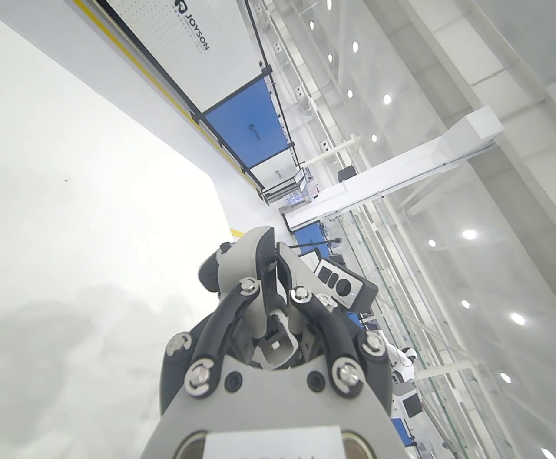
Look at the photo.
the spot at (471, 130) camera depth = 2.046 metres
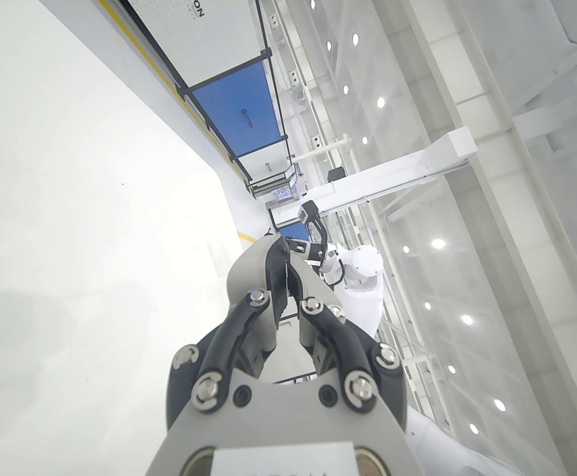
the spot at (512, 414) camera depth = 2.794 metres
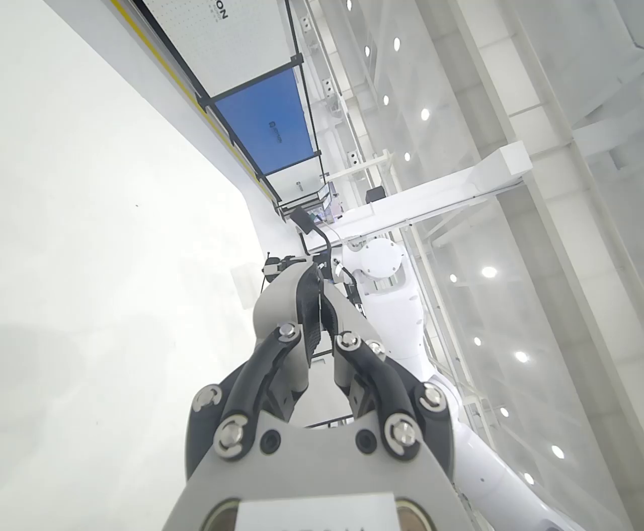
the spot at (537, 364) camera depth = 2.943 metres
